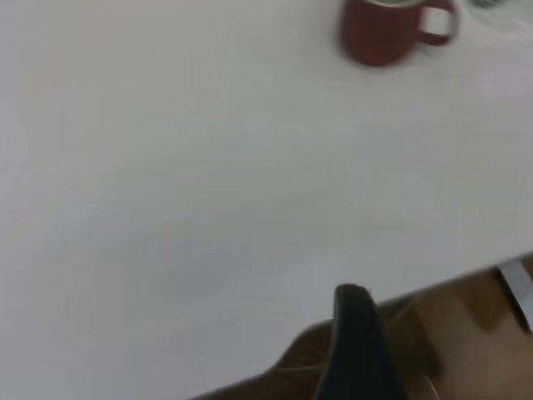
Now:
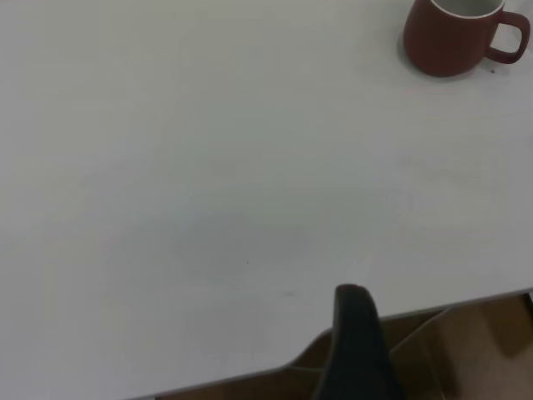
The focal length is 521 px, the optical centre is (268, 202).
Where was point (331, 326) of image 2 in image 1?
[307, 324]
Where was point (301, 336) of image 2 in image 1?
[279, 339]
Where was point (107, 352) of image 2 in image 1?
[84, 387]
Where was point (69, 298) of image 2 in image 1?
[36, 337]
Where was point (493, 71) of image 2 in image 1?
[428, 55]
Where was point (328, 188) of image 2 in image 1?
[286, 188]
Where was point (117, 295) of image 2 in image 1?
[86, 327]
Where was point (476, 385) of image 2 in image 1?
[460, 363]
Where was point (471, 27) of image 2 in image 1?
[400, 14]
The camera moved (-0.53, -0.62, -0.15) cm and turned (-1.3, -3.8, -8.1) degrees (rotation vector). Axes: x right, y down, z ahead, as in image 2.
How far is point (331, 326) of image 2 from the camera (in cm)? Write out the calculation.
In image 1: (307, 324)
Lens distortion: small
Corrected for the turn = (307, 324) rotated by (1.3, 3.8, 8.1) degrees = (325, 319)
Shift in y = 319 - 326 = -7 px, too small to triangulate
Depth by eye ≈ 45.3 cm
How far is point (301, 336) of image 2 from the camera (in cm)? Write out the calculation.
In image 1: (279, 339)
Lens distortion: small
Corrected for the turn = (279, 339) rotated by (1.3, 3.8, 8.1) degrees = (295, 329)
Shift in y = 329 - 336 = -7 px, too small to triangulate
Depth by eye ≈ 45.0 cm
